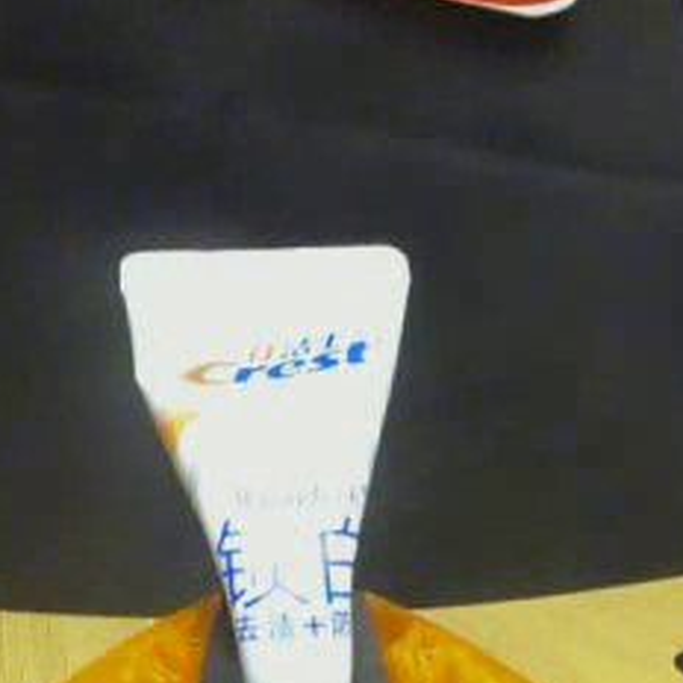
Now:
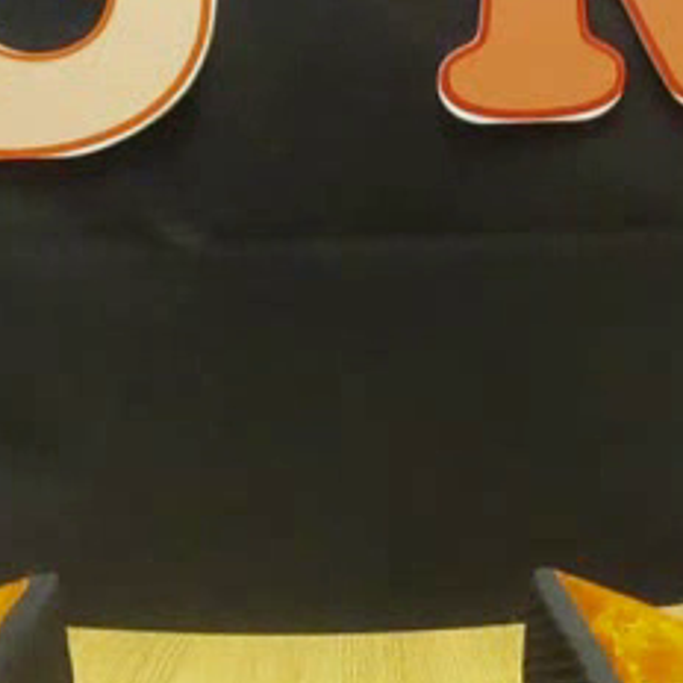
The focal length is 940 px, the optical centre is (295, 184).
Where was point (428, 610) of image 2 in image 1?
out of view
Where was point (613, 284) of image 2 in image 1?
[20, 157]
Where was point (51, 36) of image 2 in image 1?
out of view
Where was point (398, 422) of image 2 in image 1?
out of view
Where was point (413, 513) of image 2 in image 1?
out of view
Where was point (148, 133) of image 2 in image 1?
out of view
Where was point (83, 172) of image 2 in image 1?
out of view
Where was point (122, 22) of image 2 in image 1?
out of view
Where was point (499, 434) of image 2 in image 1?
out of view
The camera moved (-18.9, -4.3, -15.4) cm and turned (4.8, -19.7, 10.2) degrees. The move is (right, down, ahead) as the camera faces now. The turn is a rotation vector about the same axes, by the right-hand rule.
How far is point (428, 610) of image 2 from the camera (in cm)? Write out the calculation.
Same point in image 1: out of view, so can't triangulate
Estimated depth ~ 61.7 cm
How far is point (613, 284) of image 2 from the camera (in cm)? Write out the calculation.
Same point in image 1: (20, 157)
Lens distortion: too large to triangulate
Estimated depth ~ 60.5 cm
